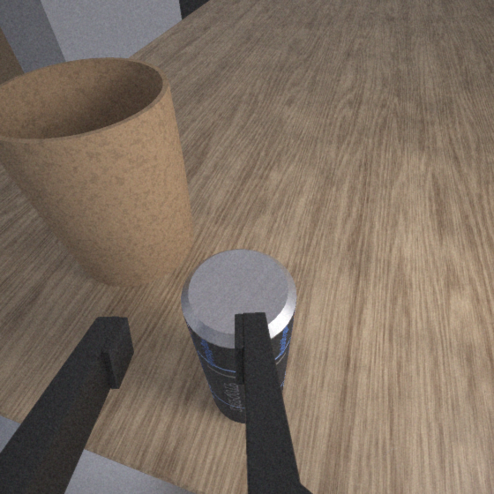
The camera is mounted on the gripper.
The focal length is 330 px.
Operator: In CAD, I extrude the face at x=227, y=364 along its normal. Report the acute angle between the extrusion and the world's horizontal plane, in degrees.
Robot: 0°
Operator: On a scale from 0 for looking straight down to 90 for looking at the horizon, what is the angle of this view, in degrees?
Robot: 41°
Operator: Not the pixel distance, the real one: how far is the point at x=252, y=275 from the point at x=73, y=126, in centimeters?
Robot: 25 centimetres
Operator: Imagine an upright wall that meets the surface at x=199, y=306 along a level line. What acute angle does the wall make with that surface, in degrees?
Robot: 90°
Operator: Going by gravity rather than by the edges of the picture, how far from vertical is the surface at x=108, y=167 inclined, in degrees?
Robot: 0°
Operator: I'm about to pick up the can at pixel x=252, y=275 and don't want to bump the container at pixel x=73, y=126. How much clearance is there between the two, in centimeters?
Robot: 10 centimetres
